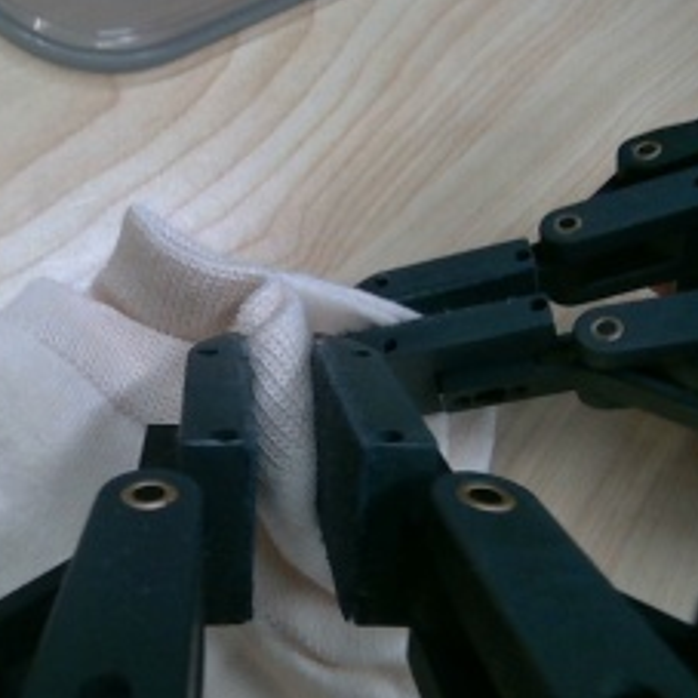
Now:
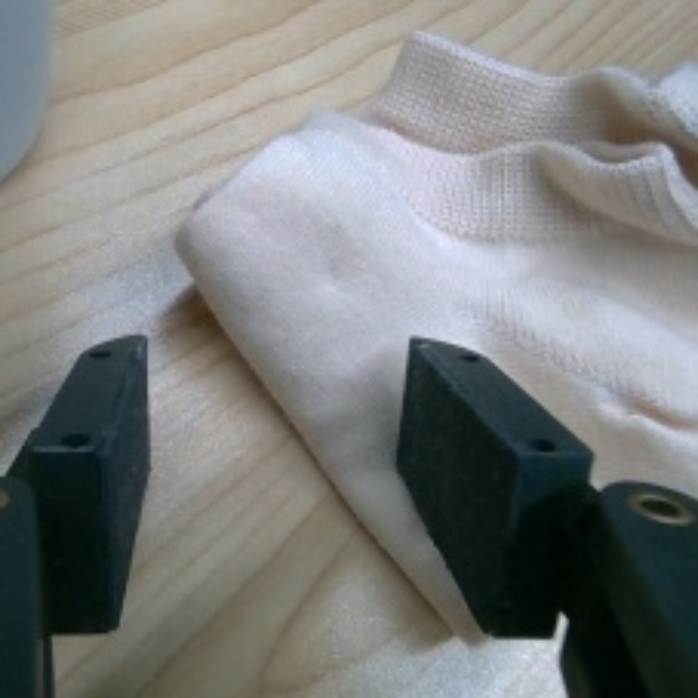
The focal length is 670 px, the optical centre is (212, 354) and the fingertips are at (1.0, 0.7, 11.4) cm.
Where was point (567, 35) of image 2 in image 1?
[322, 155]
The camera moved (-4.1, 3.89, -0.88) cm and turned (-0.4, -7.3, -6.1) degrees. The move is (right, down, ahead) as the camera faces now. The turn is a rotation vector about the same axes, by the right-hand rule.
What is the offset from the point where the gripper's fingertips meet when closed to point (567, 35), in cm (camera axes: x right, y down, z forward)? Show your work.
In image 1: (322, 155)
Lens distortion: small
With the camera's turn undone = (322, 155) rotated by (0.4, 7.3, 6.1) degrees = (434, 161)
Disparity in x = 434 - 567 = -133 px
Pixels from centre = 434 - 212 = 222 px
Depth = (focal length * move right - pixels from centre * move ahead) / disparity = (670 * (-4.1) - 222 * (-0.88)) / (-133) = (-2747 - (-195.36)) / (-133) = -2551.64 / (-133) = 19.2 cm
Right of the camera: about 10.3 cm
Down from the camera: about -9.3 cm
Offset = (right, down, depth) - fingertips = (10.3, -9.3, 19.2) - (1.0, 0.7, 11.4) = (9.3, -10.0, 7.8) cm
Is that point where the fingertips would close? no
